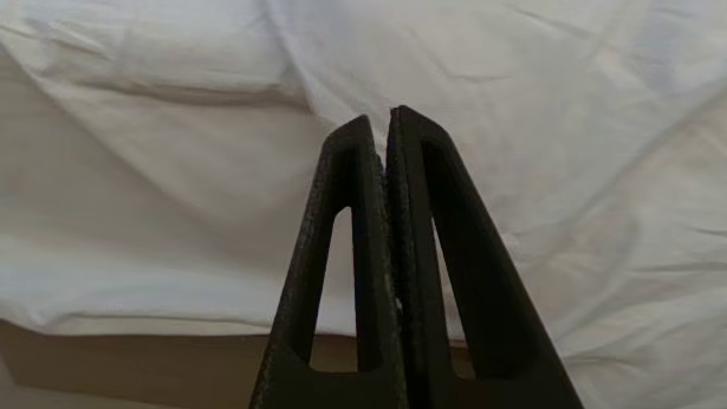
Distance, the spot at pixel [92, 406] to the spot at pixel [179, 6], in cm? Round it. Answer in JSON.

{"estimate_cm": 56}

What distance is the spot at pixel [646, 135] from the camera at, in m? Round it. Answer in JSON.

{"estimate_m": 0.38}

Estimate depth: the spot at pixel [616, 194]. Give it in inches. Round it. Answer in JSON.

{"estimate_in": 15}

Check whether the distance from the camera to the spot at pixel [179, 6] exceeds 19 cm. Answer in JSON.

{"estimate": true}

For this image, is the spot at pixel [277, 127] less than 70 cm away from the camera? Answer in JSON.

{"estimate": true}

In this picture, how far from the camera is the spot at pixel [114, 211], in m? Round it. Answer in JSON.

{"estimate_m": 0.55}

